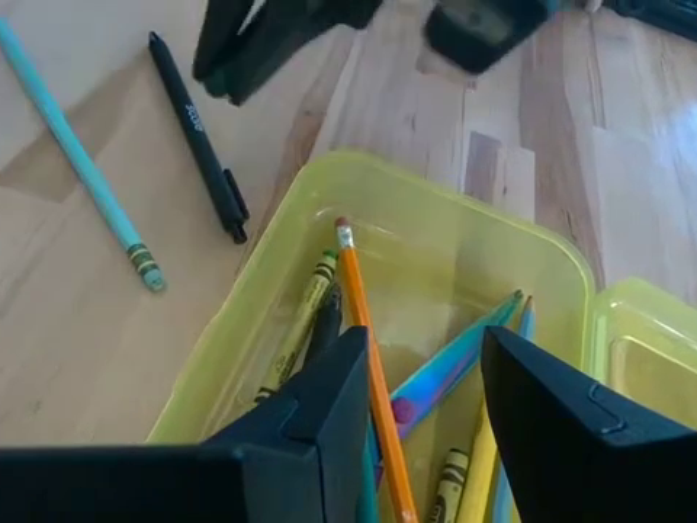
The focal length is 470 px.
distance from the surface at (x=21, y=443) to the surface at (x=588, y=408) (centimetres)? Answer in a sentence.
Going straight from the surface at (x=21, y=443) to the surface at (x=588, y=408) covers 18.3 cm.
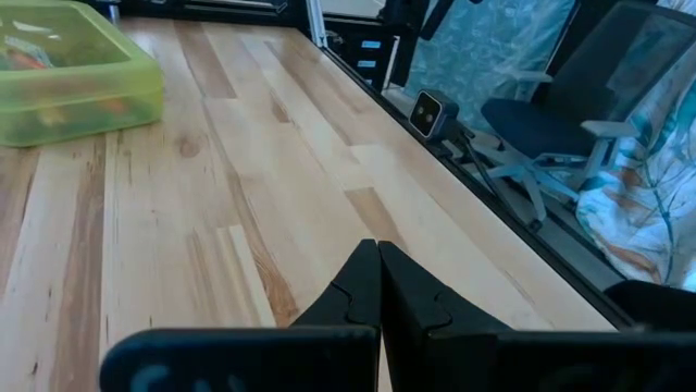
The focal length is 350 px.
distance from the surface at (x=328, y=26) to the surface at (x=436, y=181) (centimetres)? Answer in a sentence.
Going straight from the surface at (x=328, y=26) to the surface at (x=436, y=181) covers 50.9 cm.
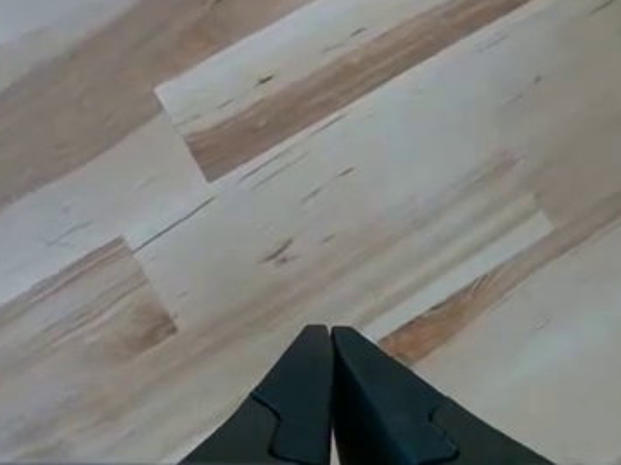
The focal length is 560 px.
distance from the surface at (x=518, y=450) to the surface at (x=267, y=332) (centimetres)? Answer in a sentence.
Going straight from the surface at (x=518, y=450) to the surface at (x=267, y=332) covers 16.2 cm.
